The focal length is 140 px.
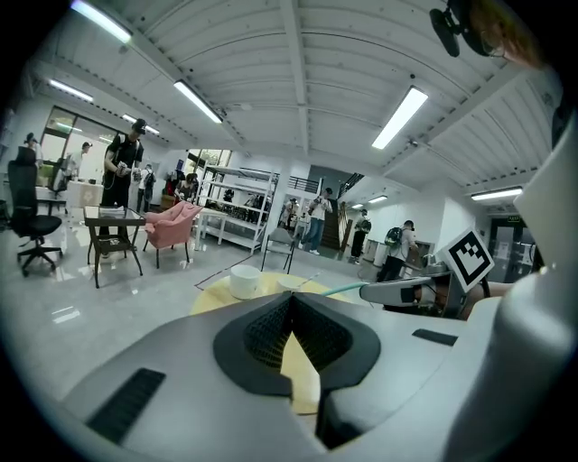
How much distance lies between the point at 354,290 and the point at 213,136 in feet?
18.899

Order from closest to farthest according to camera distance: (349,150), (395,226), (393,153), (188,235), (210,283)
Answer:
(210,283) < (188,235) < (393,153) < (349,150) < (395,226)

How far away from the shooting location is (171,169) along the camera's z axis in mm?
4446

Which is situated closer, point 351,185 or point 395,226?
point 395,226

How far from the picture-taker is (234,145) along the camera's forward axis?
147.48 inches

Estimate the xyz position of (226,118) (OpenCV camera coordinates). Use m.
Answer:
(-1.547, -2.686, 2.573)

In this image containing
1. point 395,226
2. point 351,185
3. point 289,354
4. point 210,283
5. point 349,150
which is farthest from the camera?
point 351,185

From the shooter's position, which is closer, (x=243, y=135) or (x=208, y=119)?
(x=208, y=119)

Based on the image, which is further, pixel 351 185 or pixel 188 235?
pixel 351 185

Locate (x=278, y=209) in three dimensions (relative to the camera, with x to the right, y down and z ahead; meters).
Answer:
(-0.305, -0.514, 3.516)

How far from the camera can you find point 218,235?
122.75 inches

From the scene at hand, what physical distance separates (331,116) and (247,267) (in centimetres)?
278.2

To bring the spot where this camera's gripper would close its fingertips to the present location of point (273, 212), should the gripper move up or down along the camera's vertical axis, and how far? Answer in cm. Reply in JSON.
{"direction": "up", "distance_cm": 49.7}

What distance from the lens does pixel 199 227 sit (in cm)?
226.9

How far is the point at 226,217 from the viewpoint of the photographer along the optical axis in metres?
2.986

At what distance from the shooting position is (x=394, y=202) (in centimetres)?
423.1

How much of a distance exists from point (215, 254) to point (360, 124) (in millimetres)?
3650

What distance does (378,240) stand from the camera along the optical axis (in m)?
4.634

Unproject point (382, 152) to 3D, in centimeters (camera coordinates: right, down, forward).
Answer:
(206.0, -171.6, 246.9)

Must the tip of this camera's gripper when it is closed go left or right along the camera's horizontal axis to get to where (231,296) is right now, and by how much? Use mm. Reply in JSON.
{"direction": "left", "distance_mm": 208}

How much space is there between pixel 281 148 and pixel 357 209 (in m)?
3.488

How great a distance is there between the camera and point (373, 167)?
3.120 metres

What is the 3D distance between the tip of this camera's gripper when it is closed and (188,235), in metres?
2.288

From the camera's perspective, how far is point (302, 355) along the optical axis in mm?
249

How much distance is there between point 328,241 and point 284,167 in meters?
2.884

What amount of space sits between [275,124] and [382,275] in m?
4.465

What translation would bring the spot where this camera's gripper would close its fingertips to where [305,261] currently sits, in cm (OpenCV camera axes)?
(41.4, 82.1, 354.7)
